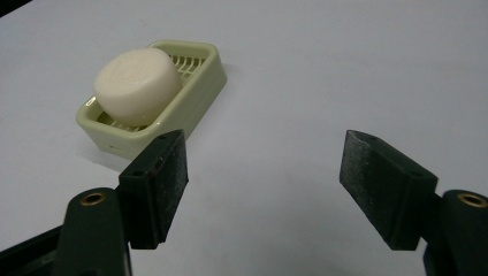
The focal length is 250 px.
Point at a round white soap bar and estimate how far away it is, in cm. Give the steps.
Pixel: (137, 83)
Edges: (108, 114), (167, 55)
Apparent span = √((167 - 108)² + (114 - 55)²) = 83 px
Physical span ≈ 6.3 cm
Distance = focal length · physical span / apparent span = 250 · 6.3 / 83 = 19.0 cm
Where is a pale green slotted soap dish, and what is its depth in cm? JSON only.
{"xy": [203, 73], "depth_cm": 20.9}
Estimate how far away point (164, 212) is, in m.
0.076
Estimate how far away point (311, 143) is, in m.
0.184
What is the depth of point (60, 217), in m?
0.179
